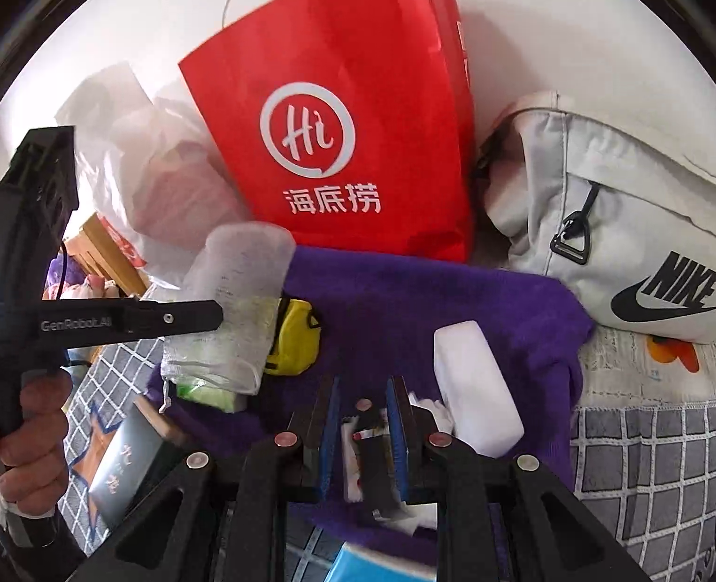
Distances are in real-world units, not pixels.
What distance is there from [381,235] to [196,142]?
12.01 inches

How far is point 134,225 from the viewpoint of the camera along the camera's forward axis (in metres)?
0.238

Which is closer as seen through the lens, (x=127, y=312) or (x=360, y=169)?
(x=127, y=312)

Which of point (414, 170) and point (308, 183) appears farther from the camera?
point (308, 183)

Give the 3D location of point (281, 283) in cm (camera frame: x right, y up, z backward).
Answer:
(-5.0, 0.5, -18.3)

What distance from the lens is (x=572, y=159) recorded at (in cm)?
14.5

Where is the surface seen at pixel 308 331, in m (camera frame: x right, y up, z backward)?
(-0.040, -0.032, -0.231)

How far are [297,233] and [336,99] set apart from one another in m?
0.152

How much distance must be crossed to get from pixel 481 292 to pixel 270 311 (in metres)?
0.161

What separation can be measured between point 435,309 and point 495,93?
22.4 cm

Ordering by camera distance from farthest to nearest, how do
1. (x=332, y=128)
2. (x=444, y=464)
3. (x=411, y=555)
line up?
(x=332, y=128) → (x=411, y=555) → (x=444, y=464)

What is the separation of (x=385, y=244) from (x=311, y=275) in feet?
0.278

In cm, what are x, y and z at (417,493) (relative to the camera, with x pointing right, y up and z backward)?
(1.5, -5.1, -5.9)

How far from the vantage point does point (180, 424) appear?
7.07 inches

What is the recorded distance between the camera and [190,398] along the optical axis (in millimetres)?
214

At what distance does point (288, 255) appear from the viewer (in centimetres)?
18.1

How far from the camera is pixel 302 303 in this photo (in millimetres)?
234

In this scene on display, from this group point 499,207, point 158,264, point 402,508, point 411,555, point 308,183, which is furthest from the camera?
point 158,264

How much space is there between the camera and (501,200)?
21.1cm

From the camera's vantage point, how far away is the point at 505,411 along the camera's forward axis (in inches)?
4.83

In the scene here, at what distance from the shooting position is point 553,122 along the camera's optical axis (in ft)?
0.457

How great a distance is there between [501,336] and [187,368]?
0.735 ft

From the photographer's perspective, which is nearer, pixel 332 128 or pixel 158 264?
pixel 332 128
